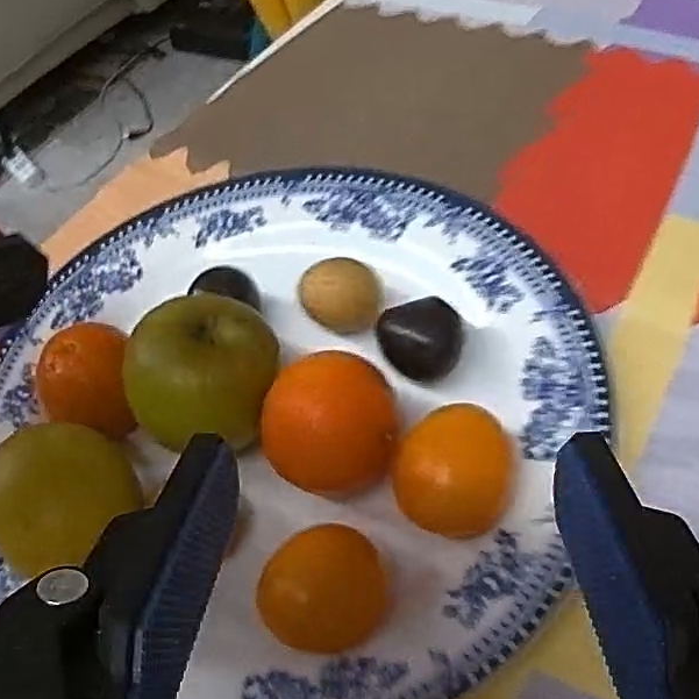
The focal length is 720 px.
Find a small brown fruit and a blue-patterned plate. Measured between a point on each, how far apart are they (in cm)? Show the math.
Small brown fruit: pixel (342, 295), depth ≈ 24.2 cm
Blue-patterned plate: pixel (549, 375), depth ≈ 21.8 cm
Gap across the image ≈ 7.0 cm
Depth gap = 24.2 - 21.8 = 2.4 cm
Distance = √(gap across the image² + depth gap²) = √(7.0² + 2.4²) = 7.4 cm
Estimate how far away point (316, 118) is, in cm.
35.1
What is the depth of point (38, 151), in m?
1.731
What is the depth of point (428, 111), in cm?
34.5
